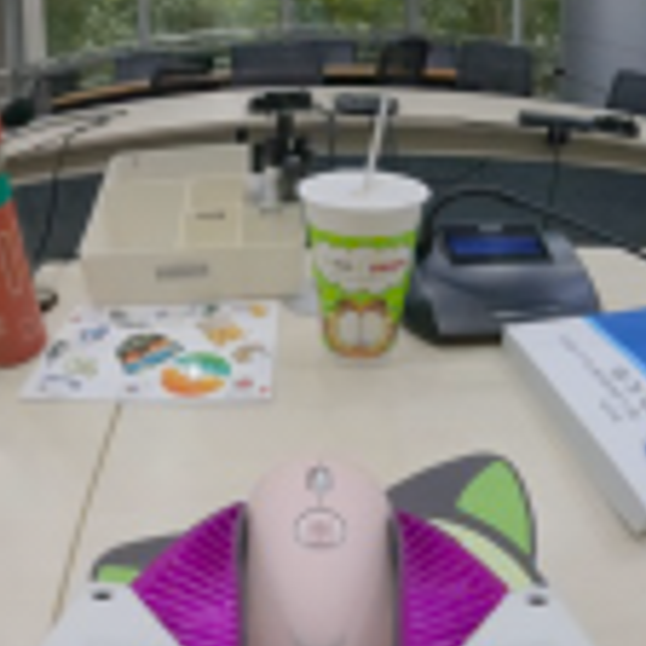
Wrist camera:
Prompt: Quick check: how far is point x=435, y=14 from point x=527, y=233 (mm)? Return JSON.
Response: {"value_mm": 5235}

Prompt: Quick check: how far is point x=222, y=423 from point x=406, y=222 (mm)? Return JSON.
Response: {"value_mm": 187}

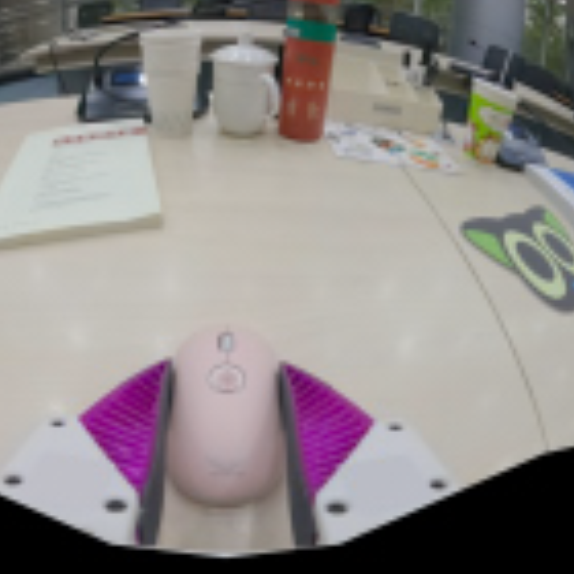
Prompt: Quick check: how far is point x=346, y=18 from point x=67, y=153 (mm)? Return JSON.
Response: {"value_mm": 2800}

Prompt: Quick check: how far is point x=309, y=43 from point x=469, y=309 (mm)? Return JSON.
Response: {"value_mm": 346}

